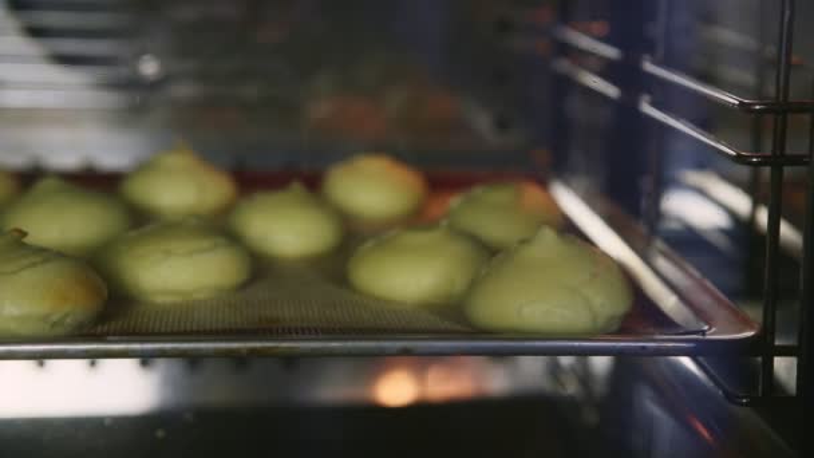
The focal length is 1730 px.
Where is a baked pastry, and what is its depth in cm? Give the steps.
Location: (549, 288)
Opposite edges: (467, 293), (628, 285)
Size in pixels = sqrt((628 - 467)**2 + (293 - 285)**2) = 161 px
Real size ~ 5.8 cm
Distance from the camera = focal length * real size / size in pixels = 1730 * 5.8 / 161 = 62.3 cm
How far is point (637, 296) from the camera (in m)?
0.65
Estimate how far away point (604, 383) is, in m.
0.67
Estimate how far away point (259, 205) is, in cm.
75.1
